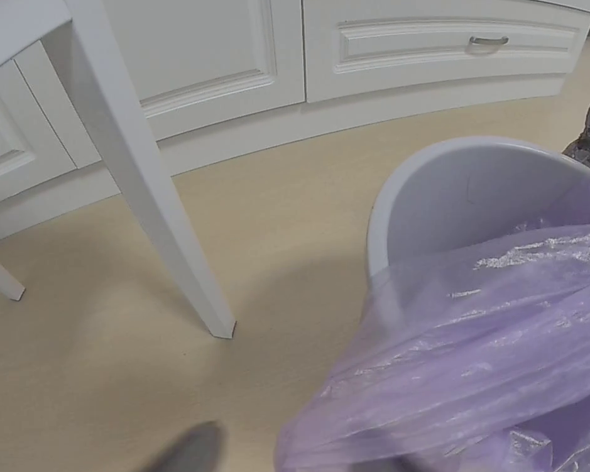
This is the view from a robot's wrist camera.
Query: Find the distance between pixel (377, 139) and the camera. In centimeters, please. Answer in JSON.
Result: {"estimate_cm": 61.5}
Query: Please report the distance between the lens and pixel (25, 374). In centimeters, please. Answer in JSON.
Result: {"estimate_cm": 34.3}
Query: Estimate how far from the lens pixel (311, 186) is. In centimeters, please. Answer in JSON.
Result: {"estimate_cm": 54.0}
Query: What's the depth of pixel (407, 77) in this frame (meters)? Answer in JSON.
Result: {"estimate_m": 0.574}
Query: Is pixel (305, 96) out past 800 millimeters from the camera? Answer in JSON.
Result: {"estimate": false}
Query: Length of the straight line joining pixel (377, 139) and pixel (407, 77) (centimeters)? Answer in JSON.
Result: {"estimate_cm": 13.3}
